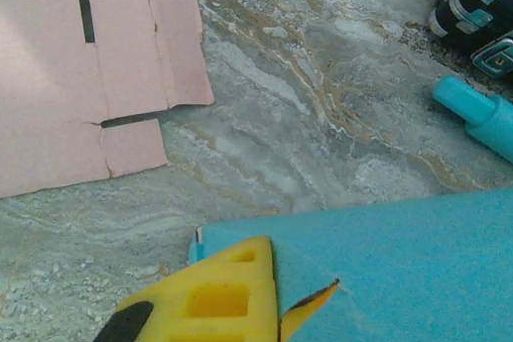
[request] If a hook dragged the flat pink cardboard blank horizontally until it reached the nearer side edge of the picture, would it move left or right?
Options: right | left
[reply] left
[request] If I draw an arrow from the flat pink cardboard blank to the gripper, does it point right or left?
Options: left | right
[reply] right
